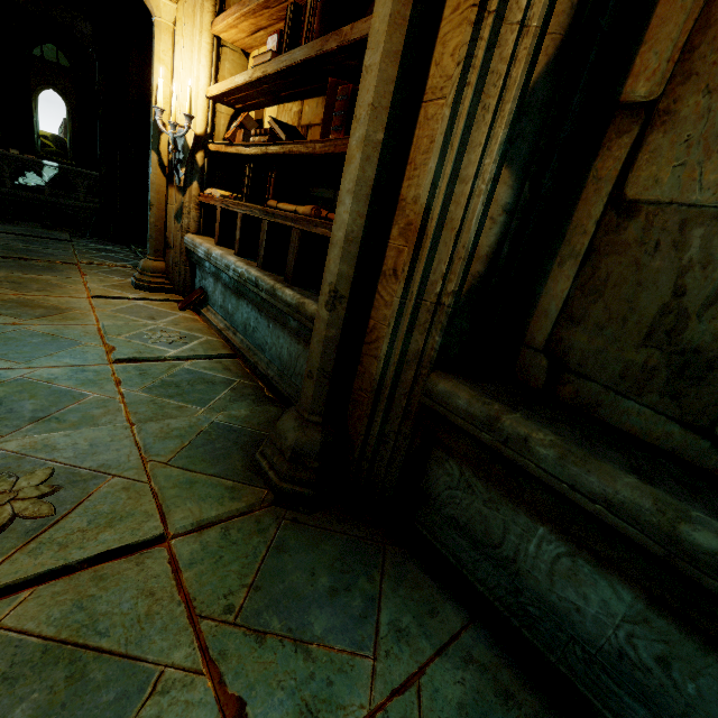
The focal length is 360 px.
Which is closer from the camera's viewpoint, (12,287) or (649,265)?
(649,265)

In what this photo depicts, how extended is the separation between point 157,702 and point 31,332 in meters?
3.08

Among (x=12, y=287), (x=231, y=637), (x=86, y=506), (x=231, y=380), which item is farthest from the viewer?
(x=12, y=287)

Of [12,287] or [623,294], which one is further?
[12,287]

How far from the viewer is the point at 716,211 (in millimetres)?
1255

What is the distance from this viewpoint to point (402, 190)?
1546 millimetres

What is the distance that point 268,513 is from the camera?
1753 millimetres

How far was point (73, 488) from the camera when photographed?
5.20ft

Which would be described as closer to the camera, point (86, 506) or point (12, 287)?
point (86, 506)

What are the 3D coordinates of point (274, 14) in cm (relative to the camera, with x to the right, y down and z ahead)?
(-73, -298, 310)

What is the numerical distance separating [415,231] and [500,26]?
2.39ft

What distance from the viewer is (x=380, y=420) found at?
175 centimetres

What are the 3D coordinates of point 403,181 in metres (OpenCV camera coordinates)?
(0.19, -0.76, 1.54)

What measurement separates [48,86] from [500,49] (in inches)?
1669

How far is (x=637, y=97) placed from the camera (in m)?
1.41

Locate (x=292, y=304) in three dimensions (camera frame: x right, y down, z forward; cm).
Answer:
(-47, -39, 255)

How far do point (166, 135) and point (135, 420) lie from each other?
12.1 ft

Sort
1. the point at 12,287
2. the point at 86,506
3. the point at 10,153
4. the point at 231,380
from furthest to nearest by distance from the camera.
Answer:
the point at 10,153 → the point at 12,287 → the point at 231,380 → the point at 86,506

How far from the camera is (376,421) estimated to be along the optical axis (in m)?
1.77

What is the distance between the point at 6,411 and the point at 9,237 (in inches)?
226

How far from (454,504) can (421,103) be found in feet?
5.84

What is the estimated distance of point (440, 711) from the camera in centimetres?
116

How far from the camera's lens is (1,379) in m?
2.26
